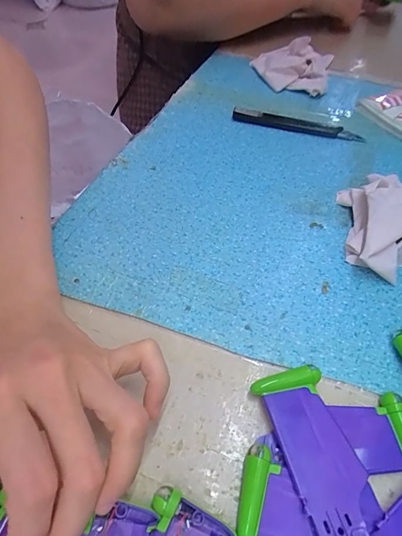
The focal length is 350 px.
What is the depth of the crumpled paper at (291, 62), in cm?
47.5
